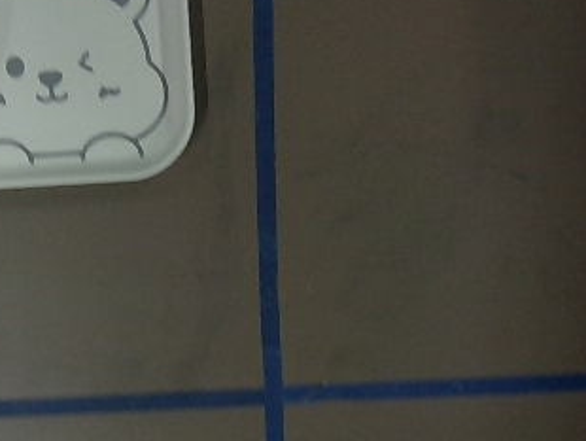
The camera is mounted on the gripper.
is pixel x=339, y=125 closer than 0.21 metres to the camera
nope
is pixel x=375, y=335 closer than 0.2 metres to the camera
nope
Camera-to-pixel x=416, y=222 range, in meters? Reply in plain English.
Its depth is about 0.465 metres.
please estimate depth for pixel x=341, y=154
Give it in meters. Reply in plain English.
About 0.456 metres from the camera.
